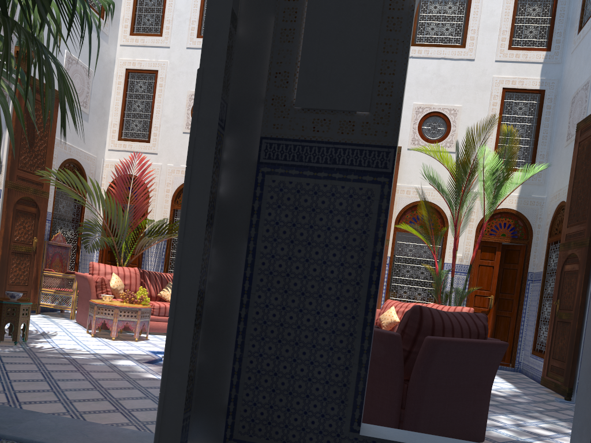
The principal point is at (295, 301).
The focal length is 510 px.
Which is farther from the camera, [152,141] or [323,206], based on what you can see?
[152,141]

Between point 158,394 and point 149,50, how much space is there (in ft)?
18.7

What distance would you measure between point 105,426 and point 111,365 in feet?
5.49

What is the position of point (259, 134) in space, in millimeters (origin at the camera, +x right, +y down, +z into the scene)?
(-127, -587, 1774)

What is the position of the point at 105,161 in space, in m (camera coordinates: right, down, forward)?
(-2.59, -1.91, 6.89)

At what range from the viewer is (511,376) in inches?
220

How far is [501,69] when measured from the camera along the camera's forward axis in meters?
5.98

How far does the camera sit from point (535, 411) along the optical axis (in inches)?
145

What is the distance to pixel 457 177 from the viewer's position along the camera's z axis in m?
5.08

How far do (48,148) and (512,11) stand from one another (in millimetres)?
5575

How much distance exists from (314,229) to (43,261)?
5.05 m

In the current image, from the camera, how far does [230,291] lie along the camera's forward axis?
70.7 inches

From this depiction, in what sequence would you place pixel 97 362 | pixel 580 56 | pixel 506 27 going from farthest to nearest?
pixel 506 27
pixel 580 56
pixel 97 362

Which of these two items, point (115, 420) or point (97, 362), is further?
point (97, 362)

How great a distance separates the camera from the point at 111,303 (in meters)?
4.68

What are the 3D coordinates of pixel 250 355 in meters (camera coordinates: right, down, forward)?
(-0.16, 0.19, 1.77)

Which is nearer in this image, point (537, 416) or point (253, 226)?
point (253, 226)

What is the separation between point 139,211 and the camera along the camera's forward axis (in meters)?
5.85

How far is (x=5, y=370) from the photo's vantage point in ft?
9.60

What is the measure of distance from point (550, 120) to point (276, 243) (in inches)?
215

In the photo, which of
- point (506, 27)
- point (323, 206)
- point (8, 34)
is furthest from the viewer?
point (506, 27)

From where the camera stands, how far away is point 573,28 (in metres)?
5.66

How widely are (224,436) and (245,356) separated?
0.30 metres
